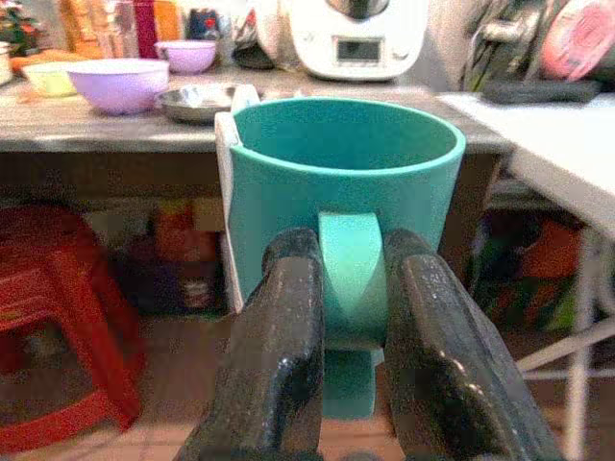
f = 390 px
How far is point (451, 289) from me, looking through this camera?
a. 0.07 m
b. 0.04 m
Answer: a
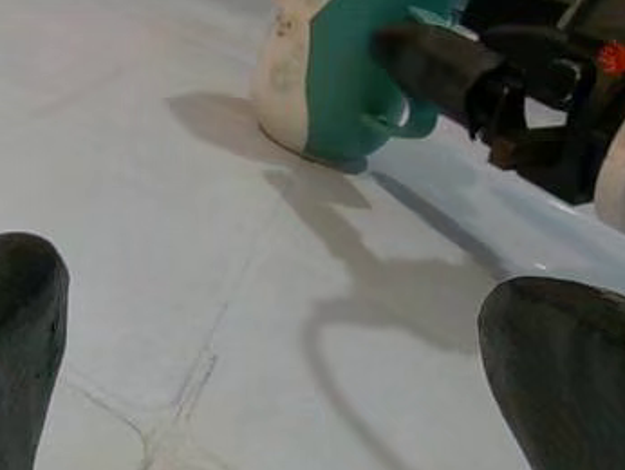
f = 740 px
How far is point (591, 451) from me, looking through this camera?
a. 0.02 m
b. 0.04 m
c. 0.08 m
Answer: c
